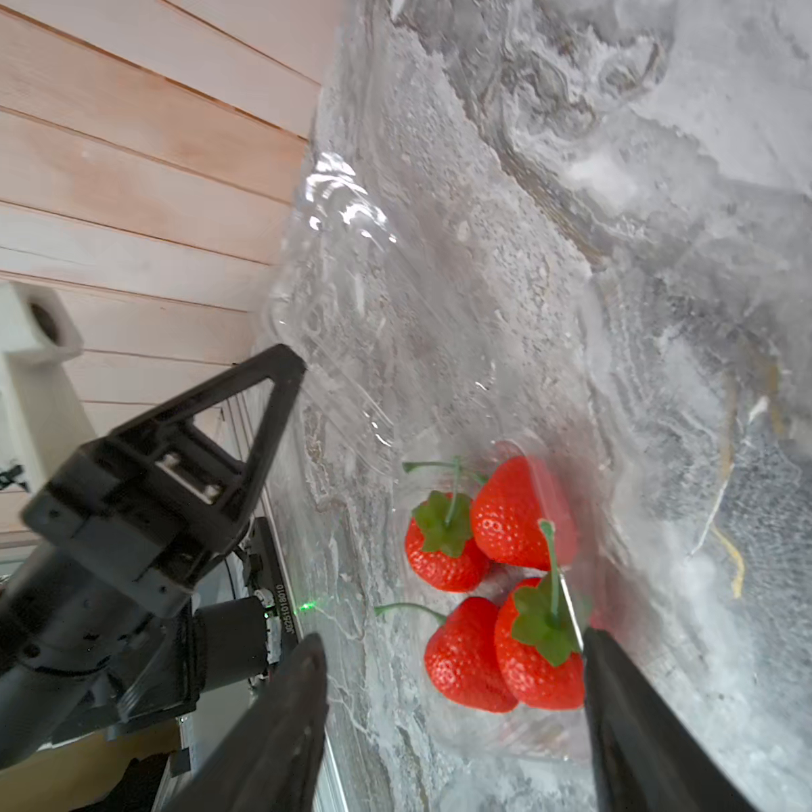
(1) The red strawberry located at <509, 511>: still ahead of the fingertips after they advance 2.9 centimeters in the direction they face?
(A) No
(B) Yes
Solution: B
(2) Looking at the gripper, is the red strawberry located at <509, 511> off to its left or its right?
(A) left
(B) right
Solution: B
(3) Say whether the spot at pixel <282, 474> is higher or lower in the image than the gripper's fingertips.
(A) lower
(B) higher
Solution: B
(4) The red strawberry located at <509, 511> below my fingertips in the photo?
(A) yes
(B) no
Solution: B
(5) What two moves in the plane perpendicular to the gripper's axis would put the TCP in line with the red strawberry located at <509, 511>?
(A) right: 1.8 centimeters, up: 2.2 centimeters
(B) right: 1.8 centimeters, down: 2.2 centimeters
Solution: B
